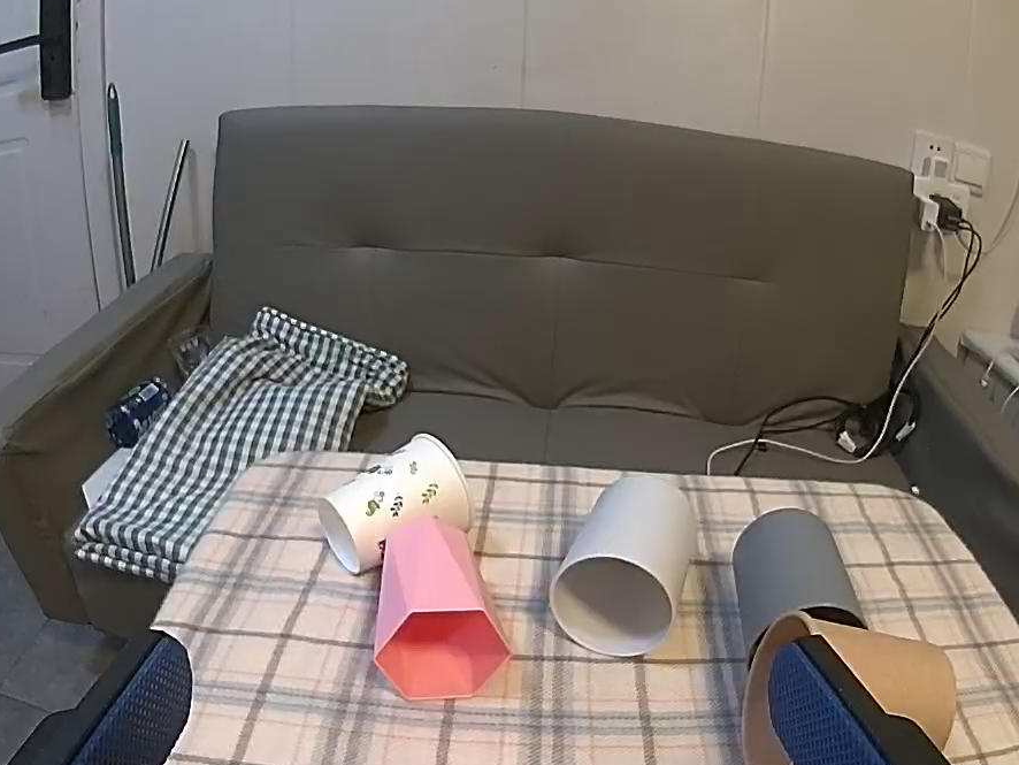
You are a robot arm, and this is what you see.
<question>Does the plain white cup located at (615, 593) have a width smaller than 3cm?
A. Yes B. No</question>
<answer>B</answer>
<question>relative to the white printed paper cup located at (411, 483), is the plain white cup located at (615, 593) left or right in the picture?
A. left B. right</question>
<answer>B</answer>
